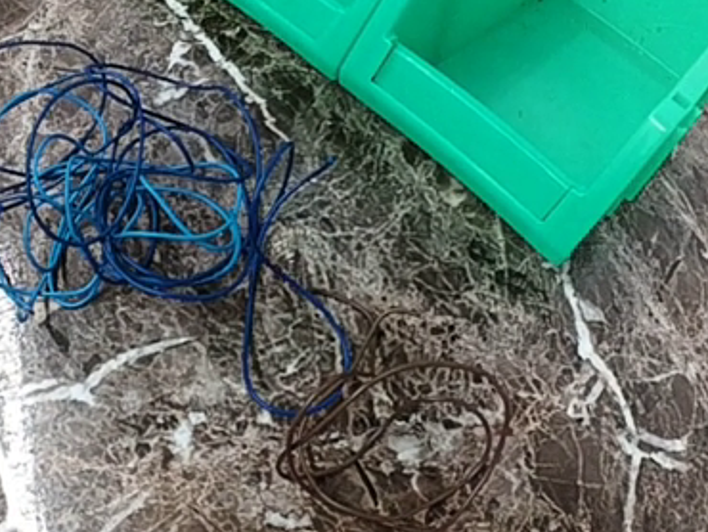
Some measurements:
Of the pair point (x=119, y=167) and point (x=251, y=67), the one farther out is point (x=251, y=67).
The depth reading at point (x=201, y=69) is 0.305m.
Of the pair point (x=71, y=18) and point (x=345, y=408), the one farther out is point (x=71, y=18).
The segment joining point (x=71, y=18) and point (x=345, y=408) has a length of 0.257m.
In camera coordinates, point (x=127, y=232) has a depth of 0.235m.
